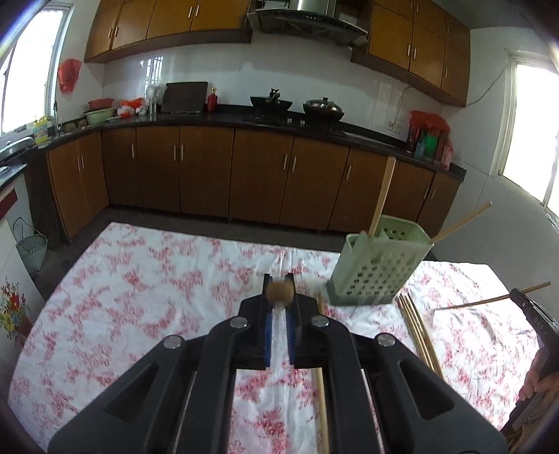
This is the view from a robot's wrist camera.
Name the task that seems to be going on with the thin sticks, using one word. Sorting
Distance of the flowered tablecloth located at column 139, row 279 from the lens? Close to 0.30 meters.
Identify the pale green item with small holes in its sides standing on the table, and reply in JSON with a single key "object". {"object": "utensil holder"}
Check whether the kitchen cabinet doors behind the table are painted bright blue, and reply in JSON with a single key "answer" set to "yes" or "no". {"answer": "no"}
